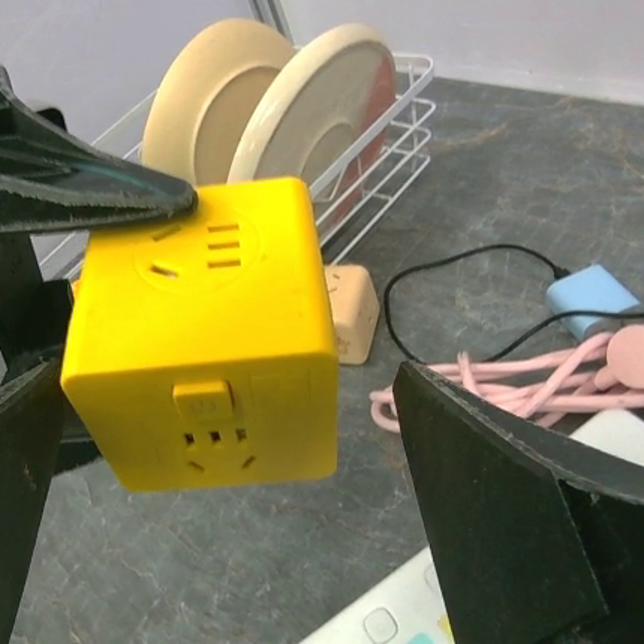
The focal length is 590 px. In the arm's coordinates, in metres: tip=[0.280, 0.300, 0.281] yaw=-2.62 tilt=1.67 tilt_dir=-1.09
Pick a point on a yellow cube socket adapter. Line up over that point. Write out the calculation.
Yellow cube socket adapter: pixel (199, 370)
Spot straight below the gripper: (230, 379)
Gap right in the picture ≈ 0.003 m
Gap up in the picture ≈ -0.017 m
Picture right, in the arm's axes = (cos(yaw), sin(yaw)) = (cos(-2.62), sin(-2.62)) = (-0.867, -0.498)
Picture up, in the arm's axes = (-sin(yaw), cos(yaw)) = (0.498, -0.867)
Move = gap right × picture right + gap up × picture up = 0.003 × (-0.867, -0.498) + (-0.017) × (0.498, -0.867) = (-0.011, 0.013) m
Target = tip + move = (0.280, 0.300) + (-0.011, 0.013) = (0.269, 0.313) m
Distance to move = √((-0.011)² + 0.013²) = 0.017 m
Lined up before the move (within 0.02 m)? 0.017 < 0.02, so yes
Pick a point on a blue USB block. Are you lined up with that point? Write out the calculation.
Blue USB block: pixel (592, 288)
Spot straight below the gripper: (230, 379)
Gap right in the picture ≈ 0.174 m
Gap up in the picture ≈ 0.194 m
Picture right, in the arm's axes = (cos(yaw), sin(yaw)) = (cos(-2.62), sin(-2.62)) = (-0.867, -0.498)
Picture up, in the arm's axes = (-sin(yaw), cos(yaw)) = (0.498, -0.867)
Move = gap right × picture right + gap up × picture up = 0.174 × (-0.867, -0.498) + 0.194 × (0.498, -0.867) = (-0.054, -0.255) m
Target = tip + move = (0.280, 0.300) + (-0.054, -0.255) = (0.226, 0.045) m
Distance to move = √((-0.054)² + (-0.255)²) = 0.261 m
Lined up (within 0.02 m)? 0.261 ≥ 0.02, so no
